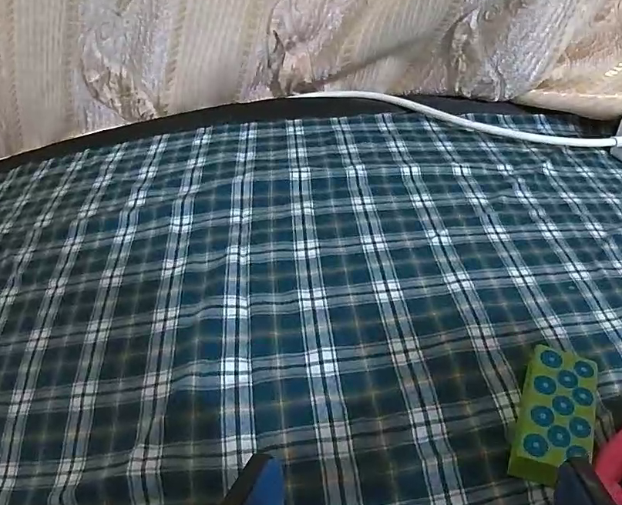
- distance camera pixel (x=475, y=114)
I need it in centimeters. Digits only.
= 40.7
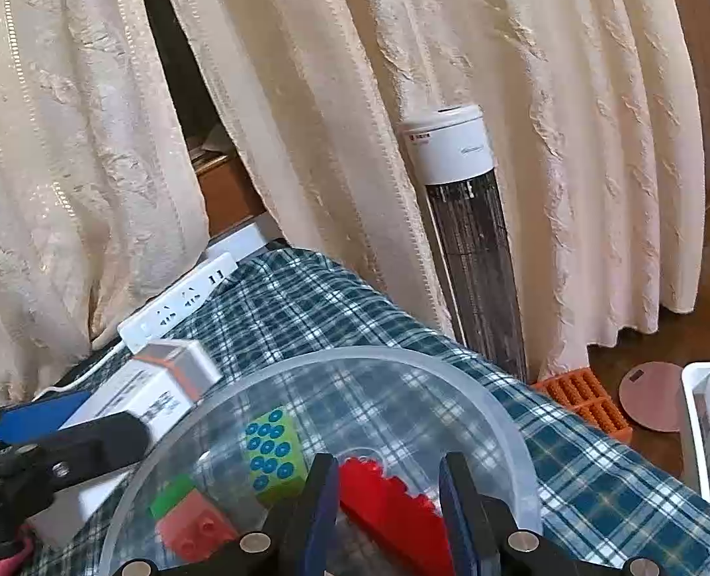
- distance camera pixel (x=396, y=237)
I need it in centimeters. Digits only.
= 56.0
